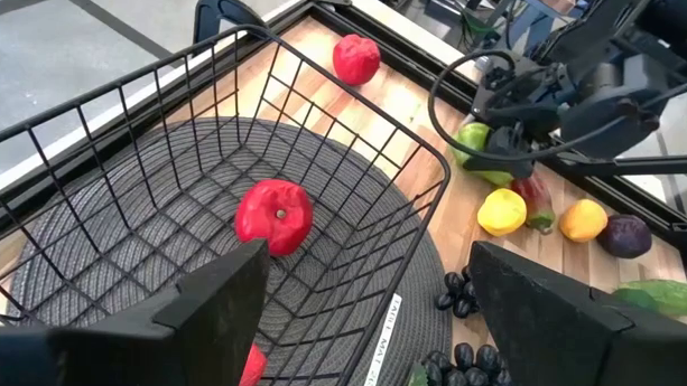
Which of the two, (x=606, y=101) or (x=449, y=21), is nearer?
(x=606, y=101)

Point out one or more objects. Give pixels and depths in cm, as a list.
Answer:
- yellow lemon (501, 209): 43.6 cm

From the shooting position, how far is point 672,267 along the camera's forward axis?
0.56 meters

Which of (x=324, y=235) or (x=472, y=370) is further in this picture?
(x=324, y=235)

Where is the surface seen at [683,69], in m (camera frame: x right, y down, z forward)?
(0.308, -0.112, 0.327)

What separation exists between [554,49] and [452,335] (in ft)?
1.15

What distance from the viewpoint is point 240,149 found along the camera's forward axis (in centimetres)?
38.8

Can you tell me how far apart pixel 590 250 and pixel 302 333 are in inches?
17.13

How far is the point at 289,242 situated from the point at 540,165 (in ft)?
1.55

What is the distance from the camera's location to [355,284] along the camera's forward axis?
1.139 ft

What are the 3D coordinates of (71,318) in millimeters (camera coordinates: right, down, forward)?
(-193, 89, 254)

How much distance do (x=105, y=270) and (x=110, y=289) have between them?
17 mm

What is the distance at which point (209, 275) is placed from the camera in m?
0.08

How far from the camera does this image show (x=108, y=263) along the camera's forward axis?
0.28 metres

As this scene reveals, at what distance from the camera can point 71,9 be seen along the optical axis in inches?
60.20

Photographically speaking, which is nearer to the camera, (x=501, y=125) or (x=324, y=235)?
(x=324, y=235)

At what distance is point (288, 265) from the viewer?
334 millimetres

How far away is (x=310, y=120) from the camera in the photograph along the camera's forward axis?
0.45 metres
